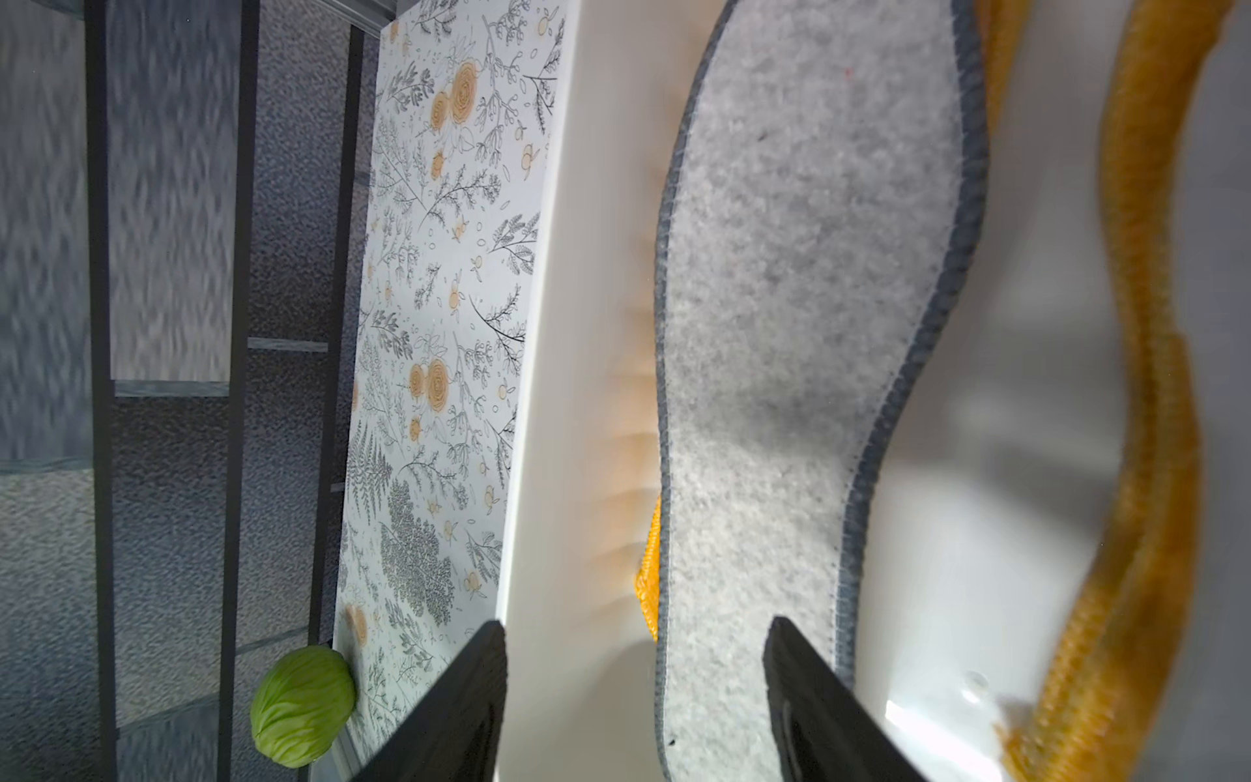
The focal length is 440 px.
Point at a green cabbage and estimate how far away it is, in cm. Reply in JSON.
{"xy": [301, 703], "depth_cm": 43.3}
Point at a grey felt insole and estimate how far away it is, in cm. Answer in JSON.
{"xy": [798, 338], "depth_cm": 11.5}
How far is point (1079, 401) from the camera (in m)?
0.102
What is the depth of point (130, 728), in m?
0.474
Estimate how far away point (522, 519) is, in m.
0.143
